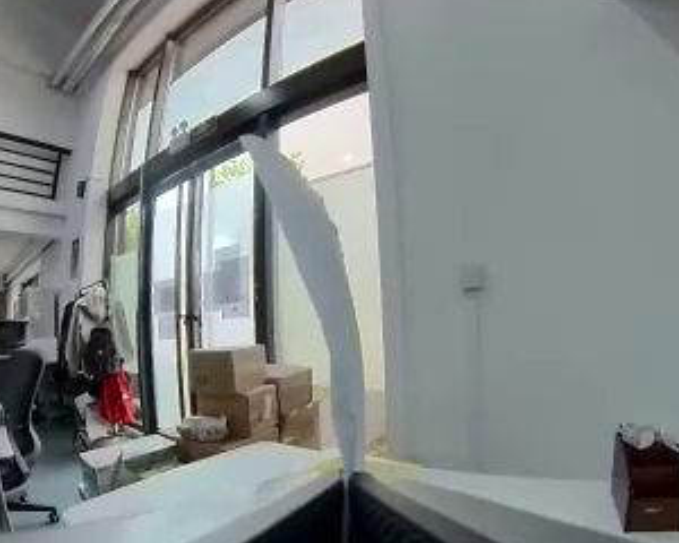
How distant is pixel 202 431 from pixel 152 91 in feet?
12.666

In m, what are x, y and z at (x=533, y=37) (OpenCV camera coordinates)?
(0.770, -0.972, 1.152)

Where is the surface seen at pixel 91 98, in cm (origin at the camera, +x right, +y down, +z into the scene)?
(-335.4, -241.8, 390.3)

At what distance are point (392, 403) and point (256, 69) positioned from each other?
8.449ft

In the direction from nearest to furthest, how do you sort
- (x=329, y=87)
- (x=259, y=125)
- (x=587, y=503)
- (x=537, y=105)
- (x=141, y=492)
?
(x=587, y=503), (x=141, y=492), (x=537, y=105), (x=329, y=87), (x=259, y=125)

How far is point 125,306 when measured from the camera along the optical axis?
10.475 ft

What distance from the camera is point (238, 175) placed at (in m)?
2.439

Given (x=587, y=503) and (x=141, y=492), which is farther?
(x=141, y=492)

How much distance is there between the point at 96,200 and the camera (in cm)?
350.9

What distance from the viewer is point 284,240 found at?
2164 mm

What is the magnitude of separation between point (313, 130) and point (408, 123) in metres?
0.905

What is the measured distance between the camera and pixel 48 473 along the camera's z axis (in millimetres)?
1857

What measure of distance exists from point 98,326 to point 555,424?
3.154m

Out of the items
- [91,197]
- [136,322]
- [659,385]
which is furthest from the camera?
[91,197]

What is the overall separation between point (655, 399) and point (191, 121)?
361.5cm

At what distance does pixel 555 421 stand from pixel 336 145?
70.95 inches

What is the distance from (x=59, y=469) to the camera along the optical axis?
1.952 m

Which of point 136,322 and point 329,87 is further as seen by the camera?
point 136,322

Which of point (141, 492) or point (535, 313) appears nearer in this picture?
point (141, 492)

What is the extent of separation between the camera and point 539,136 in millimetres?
1119

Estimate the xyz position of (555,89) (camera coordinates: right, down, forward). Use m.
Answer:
(0.803, -0.705, 1.097)

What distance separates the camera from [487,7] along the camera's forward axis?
1.267 metres

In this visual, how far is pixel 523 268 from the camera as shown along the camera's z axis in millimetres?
1106
